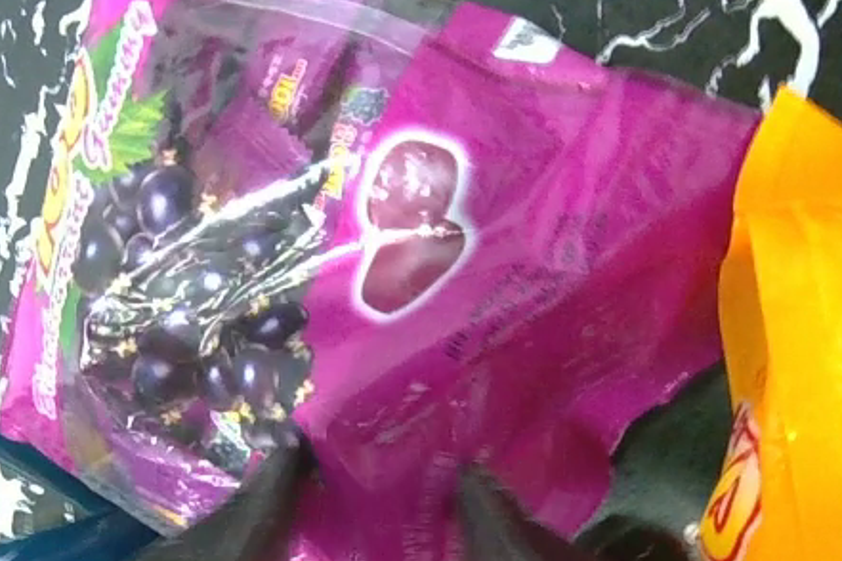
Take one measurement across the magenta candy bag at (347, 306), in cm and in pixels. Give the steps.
Real span ≈ 13.5 cm
Opposite edges: (46, 197), (640, 412)
Apparent span = sqrt((640 - 46)^2 + (412 - 197)^2) = 632 px
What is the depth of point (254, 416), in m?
0.145
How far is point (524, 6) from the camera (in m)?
0.179
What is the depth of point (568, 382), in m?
0.142
